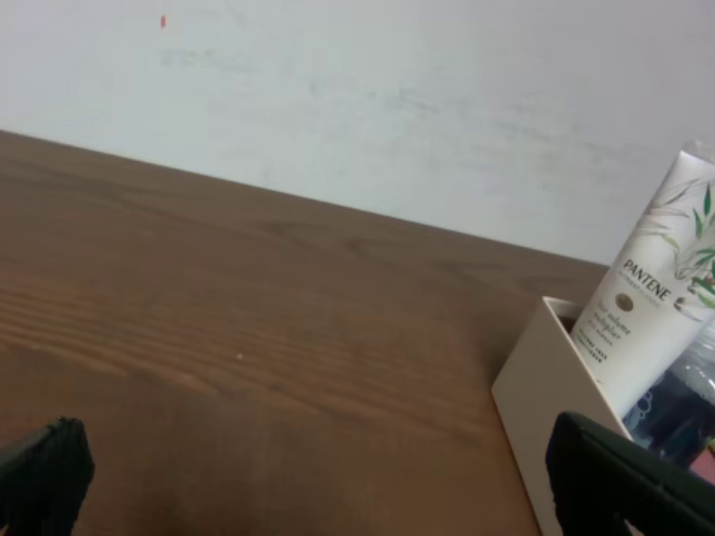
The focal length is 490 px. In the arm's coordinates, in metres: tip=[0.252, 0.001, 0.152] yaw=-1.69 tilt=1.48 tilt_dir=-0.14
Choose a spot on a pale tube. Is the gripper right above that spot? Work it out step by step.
Pale tube: at (699, 247)
Where the gripper would land: below the picture
Offset right in the picture ≈ 0.197 m
Offset up in the picture ≈ 0.145 m
Picture right, in the arm's axes = (cos(yaw), sin(yaw)) = (cos(-1.69), sin(-1.69)) = (-0.119, -0.993)
Picture up, in the arm's axes = (-sin(yaw), cos(yaw)) = (0.993, -0.119)
Move = offset right × picture right + offset up × picture up = 0.197 × (-0.119, -0.993) + 0.145 × (0.993, -0.119) = (0.121, -0.213) m
Goal = tip + move = (0.252, 0.001) + (0.121, -0.213) = (0.373, -0.212) m
Distance to move = √(0.121² + (-0.213)²) = 0.245 m
Lined up (within 0.02 m)? 0.245 ≥ 0.02, so no
